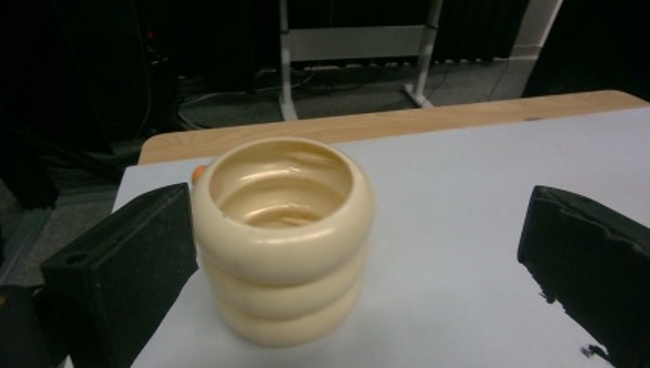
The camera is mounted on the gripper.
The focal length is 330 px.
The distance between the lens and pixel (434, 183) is 34 cm.
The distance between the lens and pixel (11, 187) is 106 cm.
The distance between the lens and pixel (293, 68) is 202 cm.
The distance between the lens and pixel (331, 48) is 162 cm.
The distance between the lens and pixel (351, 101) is 179 cm.
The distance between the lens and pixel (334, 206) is 23 cm.
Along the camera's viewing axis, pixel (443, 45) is 217 cm out.
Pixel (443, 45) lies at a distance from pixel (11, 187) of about 229 cm.
